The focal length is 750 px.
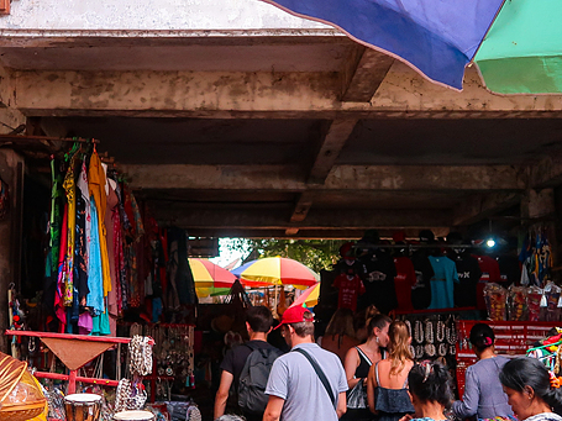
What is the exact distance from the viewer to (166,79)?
6.19 meters

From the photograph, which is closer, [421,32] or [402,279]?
[421,32]

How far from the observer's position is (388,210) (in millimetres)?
13192

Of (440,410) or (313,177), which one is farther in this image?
(313,177)

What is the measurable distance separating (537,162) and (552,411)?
21.5 feet

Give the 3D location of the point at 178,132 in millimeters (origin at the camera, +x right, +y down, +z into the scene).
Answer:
(-1129, -853, 8267)

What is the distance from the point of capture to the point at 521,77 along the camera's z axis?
2.32 m

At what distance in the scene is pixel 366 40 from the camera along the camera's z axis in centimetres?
202

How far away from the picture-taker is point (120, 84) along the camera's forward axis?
6.18 meters

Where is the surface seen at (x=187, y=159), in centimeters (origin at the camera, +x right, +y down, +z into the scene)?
(-122, -65, 972)

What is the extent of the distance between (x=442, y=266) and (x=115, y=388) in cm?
644

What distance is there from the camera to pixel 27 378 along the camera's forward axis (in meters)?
3.20

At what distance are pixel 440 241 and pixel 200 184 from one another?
145 inches

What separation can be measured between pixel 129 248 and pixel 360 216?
6481mm

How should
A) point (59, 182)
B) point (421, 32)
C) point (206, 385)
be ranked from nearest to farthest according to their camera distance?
point (421, 32)
point (59, 182)
point (206, 385)

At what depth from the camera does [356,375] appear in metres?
6.76

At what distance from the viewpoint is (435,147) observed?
9.13m

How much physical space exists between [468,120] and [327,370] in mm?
3537

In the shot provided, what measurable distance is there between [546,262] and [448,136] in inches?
76.0

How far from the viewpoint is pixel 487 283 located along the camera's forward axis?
9.20 metres

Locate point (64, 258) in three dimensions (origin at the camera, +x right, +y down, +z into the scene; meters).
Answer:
(-1.56, 0.35, 5.36)

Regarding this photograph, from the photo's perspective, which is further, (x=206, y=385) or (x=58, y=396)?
(x=206, y=385)

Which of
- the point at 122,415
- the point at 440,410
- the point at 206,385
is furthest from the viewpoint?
the point at 206,385
